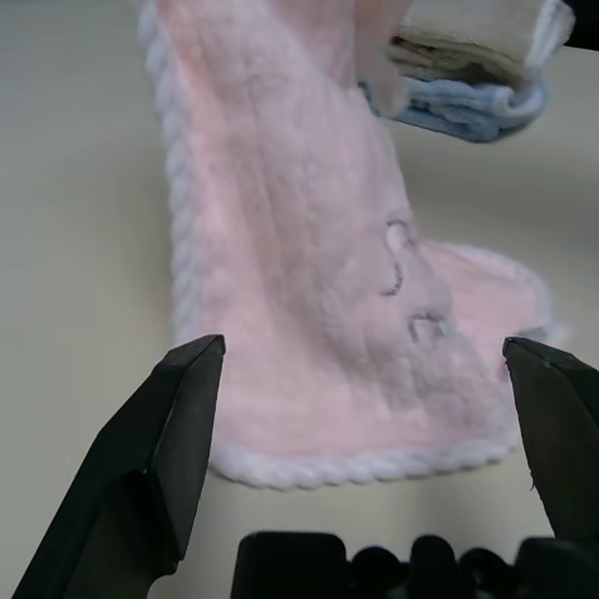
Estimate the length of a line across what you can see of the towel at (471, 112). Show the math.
Physical size ≈ 4.1 cm
Opposite edges: (471, 85), (471, 141)
Apparent size = 141 - 85 = 56 px
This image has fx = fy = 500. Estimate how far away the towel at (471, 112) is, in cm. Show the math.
Distance from the camera = focal length * physical size / apparent size = 500 * 4.1 / 56 = 36.6 cm
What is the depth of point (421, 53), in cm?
38.3
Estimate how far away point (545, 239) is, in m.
0.27
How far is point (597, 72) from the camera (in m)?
0.49
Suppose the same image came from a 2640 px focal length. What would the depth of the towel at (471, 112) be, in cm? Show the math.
Distance from the camera = focal length * physical size / apparent size = 2640 * 4.1 / 56 = 193.3 cm
